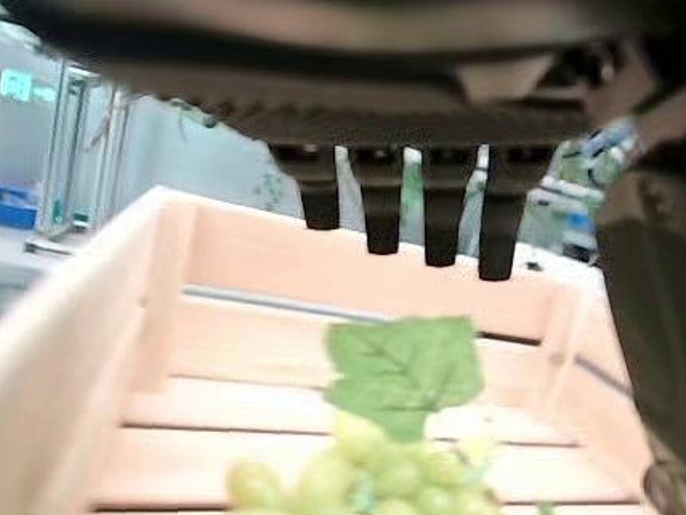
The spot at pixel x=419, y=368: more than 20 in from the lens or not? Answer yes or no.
no
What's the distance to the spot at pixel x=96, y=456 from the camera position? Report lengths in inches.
8.8
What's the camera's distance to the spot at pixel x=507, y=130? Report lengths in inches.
2.6
